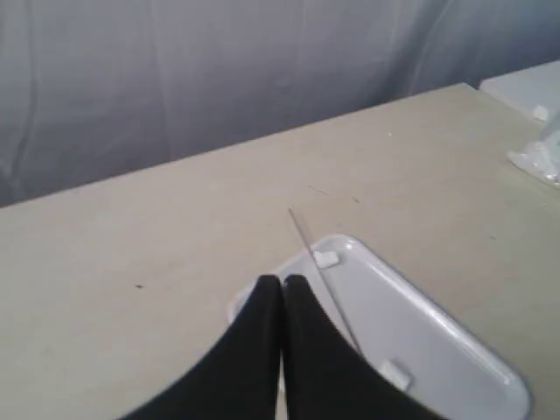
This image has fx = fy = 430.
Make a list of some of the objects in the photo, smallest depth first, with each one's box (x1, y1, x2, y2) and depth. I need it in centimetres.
white plastic tray: [274, 234, 531, 420], 43.3 cm
small white block: [313, 251, 340, 269], 51.7 cm
clear plastic bag: [508, 113, 560, 188], 68.6 cm
small white block: [533, 105, 550, 122], 83.6 cm

